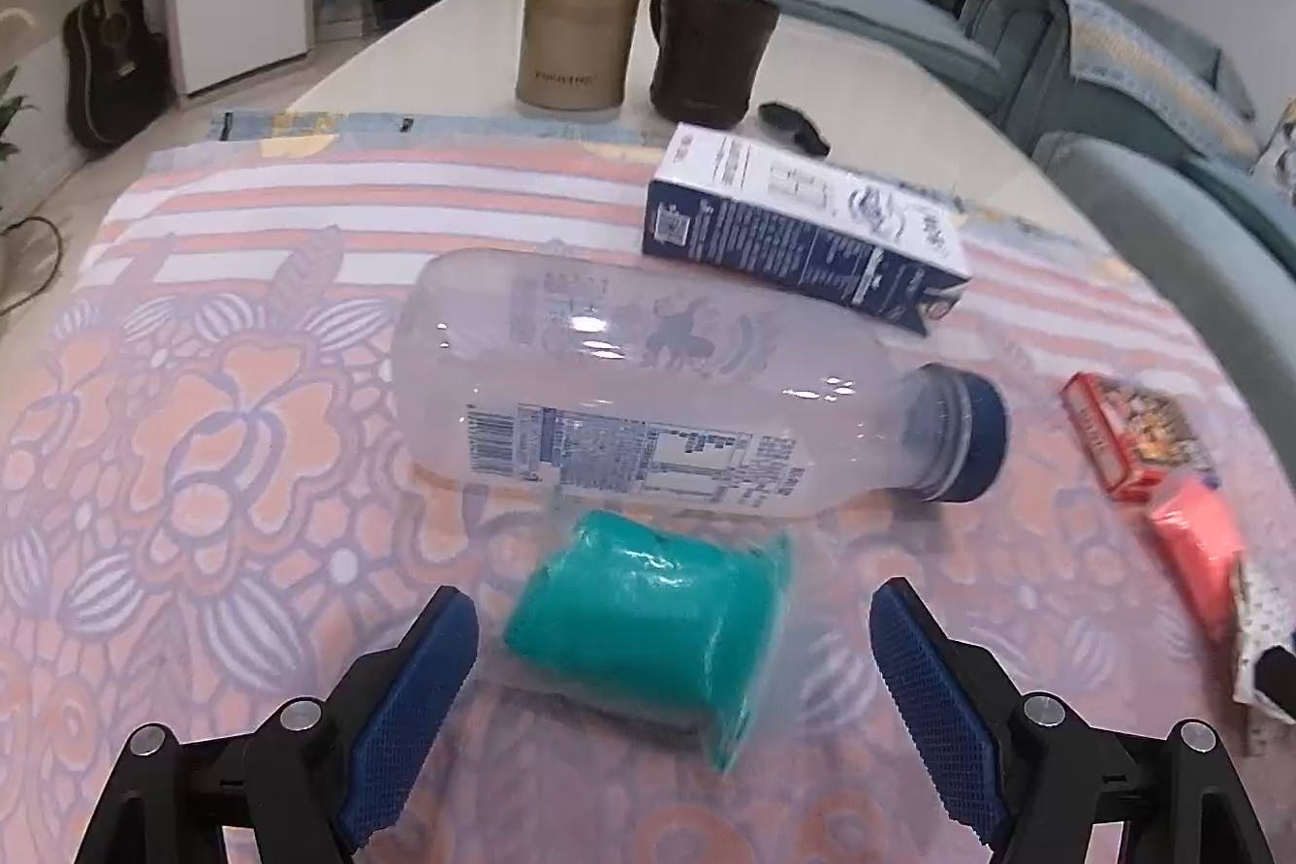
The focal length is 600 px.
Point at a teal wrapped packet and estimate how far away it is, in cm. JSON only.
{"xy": [648, 639], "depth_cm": 11.4}
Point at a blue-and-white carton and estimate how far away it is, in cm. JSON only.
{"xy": [803, 232], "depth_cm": 21.7}
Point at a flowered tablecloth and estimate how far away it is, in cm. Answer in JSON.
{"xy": [192, 474], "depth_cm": 13.7}
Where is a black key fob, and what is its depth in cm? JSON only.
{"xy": [798, 125], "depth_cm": 37.6}
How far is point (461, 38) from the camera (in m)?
0.452
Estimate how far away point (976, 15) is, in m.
0.995
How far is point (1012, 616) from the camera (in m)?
0.161
